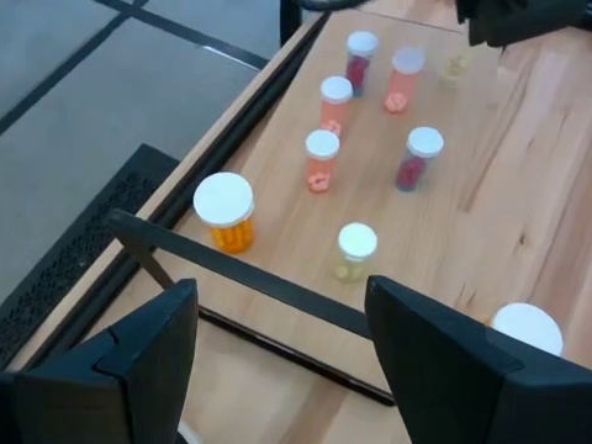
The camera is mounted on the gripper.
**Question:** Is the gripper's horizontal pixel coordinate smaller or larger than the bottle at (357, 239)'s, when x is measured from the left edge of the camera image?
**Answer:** smaller

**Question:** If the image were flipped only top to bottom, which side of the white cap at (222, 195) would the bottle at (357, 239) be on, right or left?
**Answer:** right

